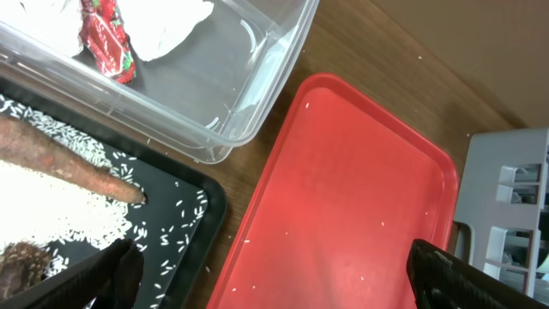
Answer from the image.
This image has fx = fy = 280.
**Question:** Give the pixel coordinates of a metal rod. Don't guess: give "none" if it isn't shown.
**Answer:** none

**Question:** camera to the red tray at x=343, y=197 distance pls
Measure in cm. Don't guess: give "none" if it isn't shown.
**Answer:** Around 34.8 cm

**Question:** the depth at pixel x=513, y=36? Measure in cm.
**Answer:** Around 38.6 cm

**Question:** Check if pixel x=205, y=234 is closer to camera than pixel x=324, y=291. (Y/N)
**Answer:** Y

